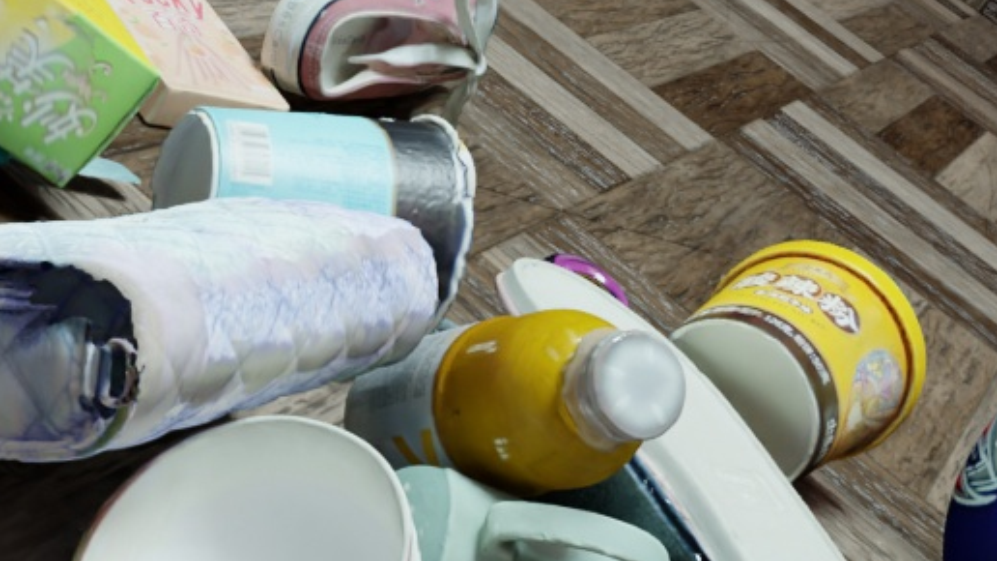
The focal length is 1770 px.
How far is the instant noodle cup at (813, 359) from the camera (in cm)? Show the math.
Edge pixels: (742, 259), (890, 435)
True span ≈ 11.8 cm
Span in pixels = √((890 - 742)² + (435 - 259)²) = 230 px
Depth = focal length × true span / span in pixels = 1770 × 11.8 / 230 = 90.8 cm
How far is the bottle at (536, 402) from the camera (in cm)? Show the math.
Edge pixels: (343, 424), (685, 374)
True span ≈ 13.0 cm
Span in pixels = √((685 - 343)² + (424 - 374)²) = 346 px
Depth = focal length × true span / span in pixels = 1770 × 13.0 / 346 = 66.5 cm
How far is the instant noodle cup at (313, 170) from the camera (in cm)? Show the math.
Edge pixels: (168, 133), (470, 247)
True span ≈ 14.5 cm
Span in pixels = √((470 - 168)² + (247 - 133)²) = 323 px
Depth = focal length × true span / span in pixels = 1770 × 14.5 / 323 = 79.5 cm
